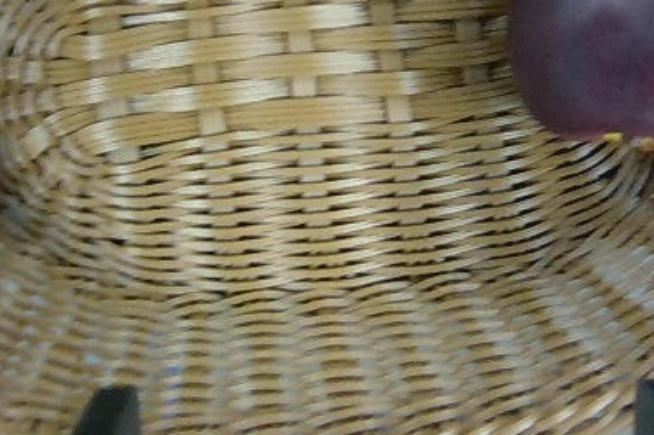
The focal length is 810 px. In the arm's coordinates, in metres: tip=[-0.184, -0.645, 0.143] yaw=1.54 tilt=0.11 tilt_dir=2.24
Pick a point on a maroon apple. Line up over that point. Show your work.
Maroon apple: at (646, 25)
Spot straight below the gripper: (326, 258)
Error right in the picture ≈ 0.086 m
Error up in the picture ≈ 0.080 m
Picture right, in the arm's axes = (cos(yaw), sin(yaw)) = (cos(1.54), sin(1.54)) = (0.031, 1.000)
Picture up, in the arm's axes = (-sin(yaw), cos(yaw)) = (-1.000, 0.031)
Move = error right × picture right + error up × picture up = 0.086 × (0.031, 1.000) + 0.080 × (-1.000, 0.031) = (-0.077, 0.088) m
Goal = tip + move = (-0.184, -0.645) + (-0.077, 0.088) = (-0.261, -0.557) m
Length of the move = √((-0.077)² + 0.088²) = 0.117 m
Lined up to begin with (within 0.02 m)? 0.117 ≥ 0.02, so no
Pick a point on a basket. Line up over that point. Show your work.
Basket: at (137, 100)
Spot straight below the gripper: (326, 258)
Error right in the picture ≈ -0.067 m
Error up in the picture ≈ 0.060 m
Picture right, in the arm's axes = (cos(yaw), sin(yaw)) = (cos(1.54), sin(1.54)) = (0.031, 1.000)
Picture up, in the arm's axes = (-sin(yaw), cos(yaw)) = (-1.000, 0.031)
Move = error right × picture right + error up × picture up = -0.067 × (0.031, 1.000) + 0.060 × (-1.000, 0.031) = (-0.062, -0.065) m
Goal = tip + move = (-0.184, -0.645) + (-0.062, -0.065) = (-0.246, -0.710) m
Length of the move = √((-0.062)² + (-0.065)²) = 0.090 m
Lined up to begin with (within 0.02 m)? 0.090 ≥ 0.02, so no
